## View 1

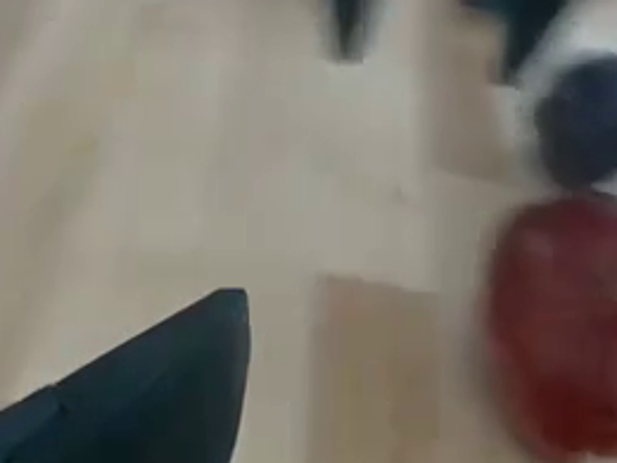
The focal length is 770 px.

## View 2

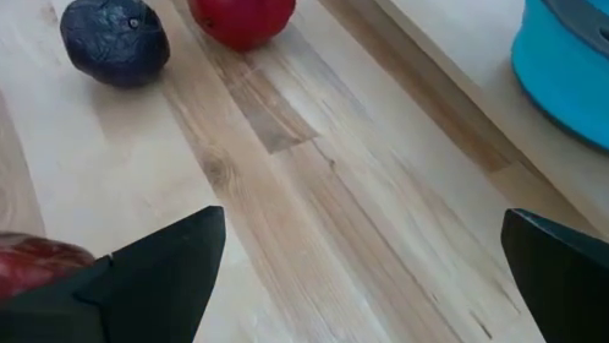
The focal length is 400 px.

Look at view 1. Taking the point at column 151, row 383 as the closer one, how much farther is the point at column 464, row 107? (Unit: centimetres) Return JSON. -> {"estimate_cm": 31.5}
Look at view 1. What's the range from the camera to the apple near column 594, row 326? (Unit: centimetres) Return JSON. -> {"estimate_cm": 23.9}
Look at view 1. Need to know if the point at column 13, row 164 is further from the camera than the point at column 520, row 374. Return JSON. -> {"estimate": true}
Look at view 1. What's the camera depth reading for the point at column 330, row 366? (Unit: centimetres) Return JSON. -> {"estimate_cm": 27.6}
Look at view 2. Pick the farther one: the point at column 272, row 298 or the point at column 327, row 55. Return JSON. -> {"estimate": "point at column 327, row 55"}
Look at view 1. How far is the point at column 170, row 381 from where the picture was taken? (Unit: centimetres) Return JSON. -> {"estimate_cm": 8.0}
